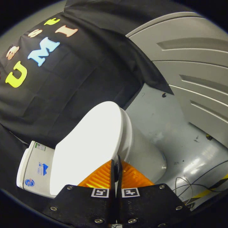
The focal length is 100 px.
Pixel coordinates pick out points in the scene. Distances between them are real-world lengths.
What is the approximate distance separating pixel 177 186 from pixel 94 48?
57.72 inches

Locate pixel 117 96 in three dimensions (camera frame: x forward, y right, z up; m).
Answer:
(1.114, 0.032, 0.224)

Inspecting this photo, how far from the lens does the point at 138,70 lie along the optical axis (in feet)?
3.41

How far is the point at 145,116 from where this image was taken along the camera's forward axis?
2.633 feet

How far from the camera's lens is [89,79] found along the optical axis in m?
0.99

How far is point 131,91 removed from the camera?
1.14m

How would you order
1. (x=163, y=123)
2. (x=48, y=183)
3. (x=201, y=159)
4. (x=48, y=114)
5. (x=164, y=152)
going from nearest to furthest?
(x=48, y=183), (x=201, y=159), (x=164, y=152), (x=163, y=123), (x=48, y=114)

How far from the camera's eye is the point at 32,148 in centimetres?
38.2

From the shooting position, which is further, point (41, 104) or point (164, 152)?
point (41, 104)

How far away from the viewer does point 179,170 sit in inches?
14.86

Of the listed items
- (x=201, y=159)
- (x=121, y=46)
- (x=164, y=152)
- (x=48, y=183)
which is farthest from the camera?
(x=121, y=46)

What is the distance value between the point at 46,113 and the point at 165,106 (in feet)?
3.76

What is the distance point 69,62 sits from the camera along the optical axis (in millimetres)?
890

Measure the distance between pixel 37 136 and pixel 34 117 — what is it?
27.0cm

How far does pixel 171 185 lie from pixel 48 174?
600 mm

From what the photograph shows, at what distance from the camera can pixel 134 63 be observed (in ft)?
3.27

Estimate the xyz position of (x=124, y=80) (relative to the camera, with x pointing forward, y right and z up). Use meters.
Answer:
(1.090, 0.118, 0.425)

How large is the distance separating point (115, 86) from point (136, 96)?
0.25m

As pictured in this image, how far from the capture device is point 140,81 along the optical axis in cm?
112.1

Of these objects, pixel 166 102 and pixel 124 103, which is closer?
pixel 166 102

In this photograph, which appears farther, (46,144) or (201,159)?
(46,144)

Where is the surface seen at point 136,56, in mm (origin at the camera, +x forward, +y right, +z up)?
(854, 214, 649)

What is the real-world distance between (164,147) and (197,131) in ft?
0.75
